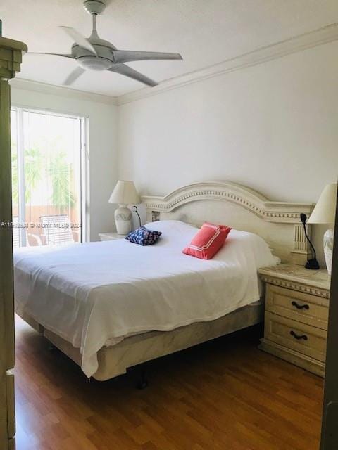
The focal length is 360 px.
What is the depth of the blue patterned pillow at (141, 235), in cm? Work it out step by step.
Edges: (130, 232), (158, 241)
Actual size: about 30.0 cm
Size in pixels = sqrt((158 - 130)^2 + (241 - 232)^2) = 29 px
Distance from the camera = focal length * actual size / size in pixels = 360 * 30.0 / 29 = 372.4 cm
